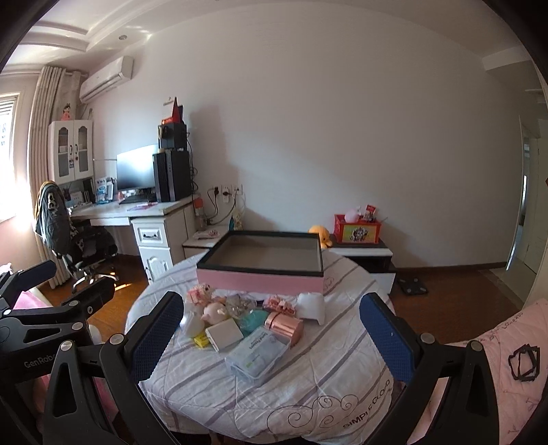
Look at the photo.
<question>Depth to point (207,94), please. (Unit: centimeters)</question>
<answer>roughly 140.2cm</answer>
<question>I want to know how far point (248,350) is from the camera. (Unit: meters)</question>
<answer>roughly 0.262m</answer>
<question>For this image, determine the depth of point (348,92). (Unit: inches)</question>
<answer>roughly 50.8in</answer>
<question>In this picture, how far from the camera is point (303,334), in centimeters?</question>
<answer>roughly 32.3cm</answer>
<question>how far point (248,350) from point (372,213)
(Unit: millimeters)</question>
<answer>roughly 1535mm</answer>
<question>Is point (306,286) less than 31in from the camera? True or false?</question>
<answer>true</answer>
